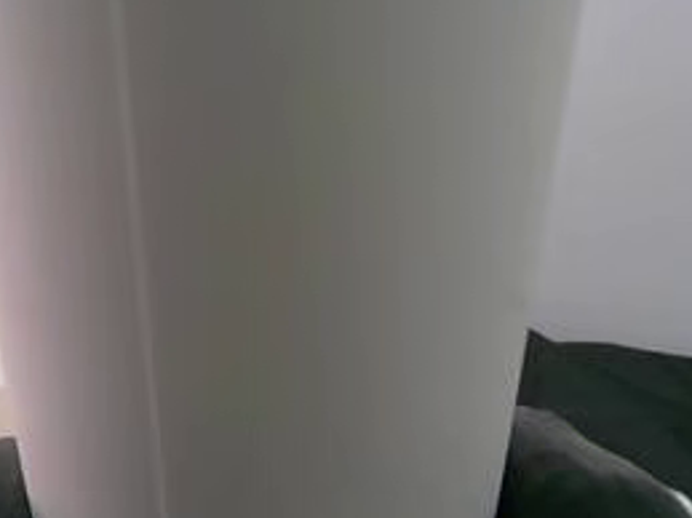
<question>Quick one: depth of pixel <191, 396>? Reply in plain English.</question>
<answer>I'd estimate 2.4 in.</answer>
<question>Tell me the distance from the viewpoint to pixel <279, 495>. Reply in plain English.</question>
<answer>It's roughly 2.5 in from the lens.</answer>
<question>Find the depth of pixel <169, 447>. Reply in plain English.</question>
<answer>Roughly 2.4 in.</answer>
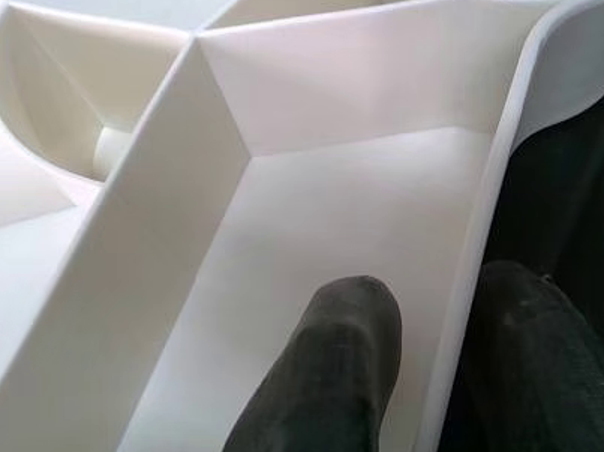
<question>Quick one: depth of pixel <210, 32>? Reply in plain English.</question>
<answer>I'd estimate 5.4 in.</answer>
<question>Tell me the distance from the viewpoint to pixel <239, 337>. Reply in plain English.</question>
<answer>It's roughly 5.2 in from the lens.</answer>
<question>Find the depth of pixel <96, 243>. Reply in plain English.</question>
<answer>Roughly 4.6 in.</answer>
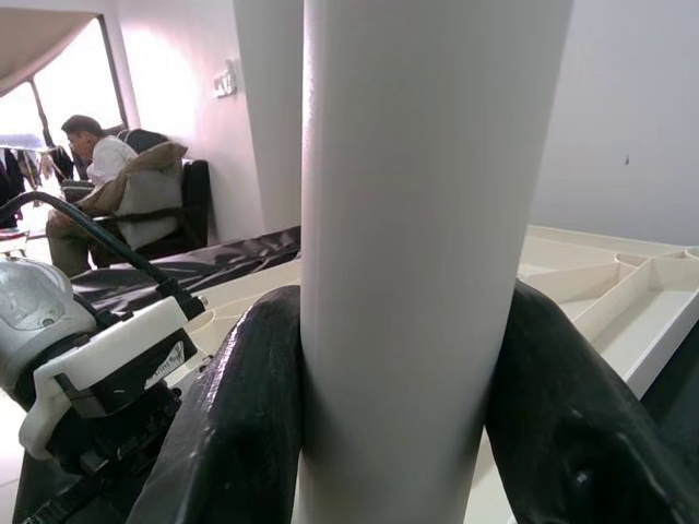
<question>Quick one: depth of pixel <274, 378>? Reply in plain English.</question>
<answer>I'd estimate 2.4 in.</answer>
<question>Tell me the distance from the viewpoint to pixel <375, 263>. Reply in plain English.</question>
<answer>It's roughly 2.4 in from the lens.</answer>
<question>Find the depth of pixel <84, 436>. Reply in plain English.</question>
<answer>Roughly 7.0 in.</answer>
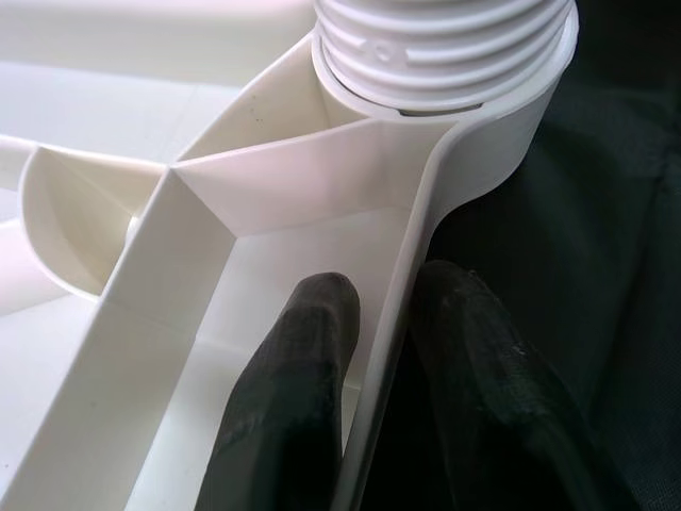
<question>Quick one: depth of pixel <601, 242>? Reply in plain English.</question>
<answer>I'd estimate 4.6 in.</answer>
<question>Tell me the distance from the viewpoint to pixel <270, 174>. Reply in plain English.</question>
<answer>It's roughly 4.6 in from the lens.</answer>
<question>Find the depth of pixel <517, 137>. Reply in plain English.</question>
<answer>Roughly 4.1 in.</answer>
